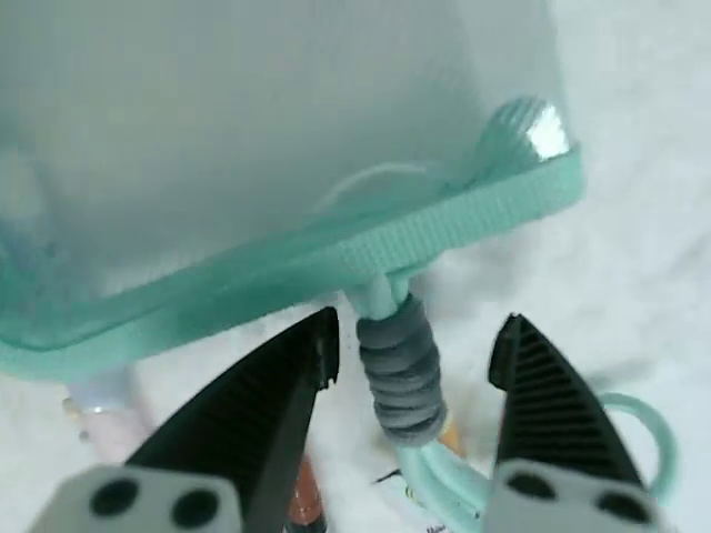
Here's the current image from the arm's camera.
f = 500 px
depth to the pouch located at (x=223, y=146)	11.5cm
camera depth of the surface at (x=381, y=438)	14.6cm
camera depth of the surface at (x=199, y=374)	13.5cm
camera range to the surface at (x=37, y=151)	11.2cm
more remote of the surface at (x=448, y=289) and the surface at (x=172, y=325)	the surface at (x=448, y=289)
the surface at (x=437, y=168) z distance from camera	11.9cm
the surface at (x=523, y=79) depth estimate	11.4cm
